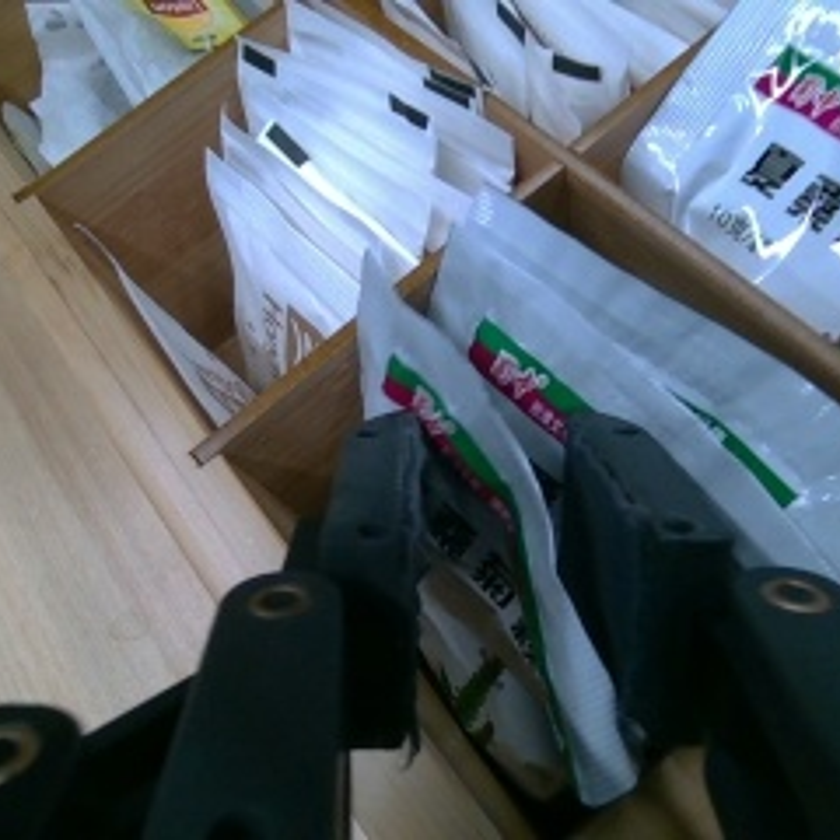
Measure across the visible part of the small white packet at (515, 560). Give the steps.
True size ≈ 7.2 cm
Opposite edges: (363, 286), (636, 779)
Apparent size = √((636 − 363)² + (779 − 286)²) = 564 px
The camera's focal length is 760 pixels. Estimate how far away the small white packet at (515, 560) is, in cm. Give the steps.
Distance = focal length × true size ÷ apparent size = 760 × 7.2 ÷ 564 = 9.7 cm
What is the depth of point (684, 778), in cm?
7.3
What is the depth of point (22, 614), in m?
0.187
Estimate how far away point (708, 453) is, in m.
0.094
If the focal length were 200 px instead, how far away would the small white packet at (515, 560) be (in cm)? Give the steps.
Distance = focal length × true size ÷ apparent size = 200 × 7.2 ÷ 564 = 2.6 cm
